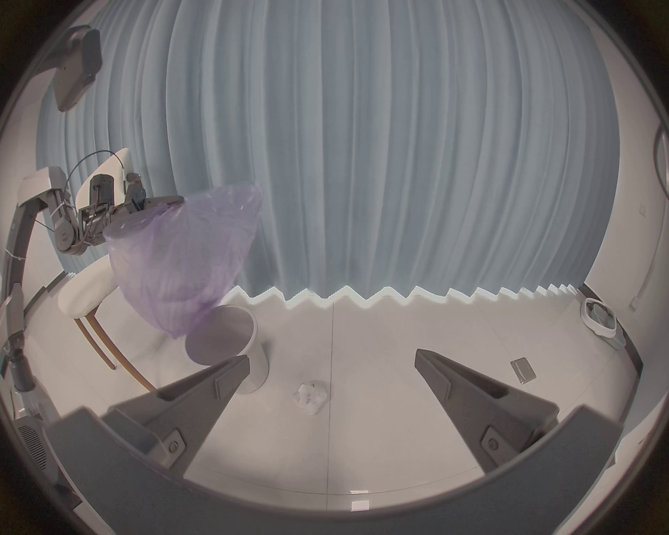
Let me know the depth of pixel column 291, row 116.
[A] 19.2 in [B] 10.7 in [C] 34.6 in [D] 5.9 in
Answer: [A] 19.2 in
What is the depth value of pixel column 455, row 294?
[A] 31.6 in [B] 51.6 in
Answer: [A] 31.6 in
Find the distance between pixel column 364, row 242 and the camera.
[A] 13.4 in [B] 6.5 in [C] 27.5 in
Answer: [C] 27.5 in
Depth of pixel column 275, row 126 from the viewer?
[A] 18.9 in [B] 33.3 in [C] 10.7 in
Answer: [A] 18.9 in
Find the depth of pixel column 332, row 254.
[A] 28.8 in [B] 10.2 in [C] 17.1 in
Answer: [A] 28.8 in
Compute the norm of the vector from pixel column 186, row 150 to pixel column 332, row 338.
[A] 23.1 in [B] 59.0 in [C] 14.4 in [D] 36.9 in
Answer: [D] 36.9 in
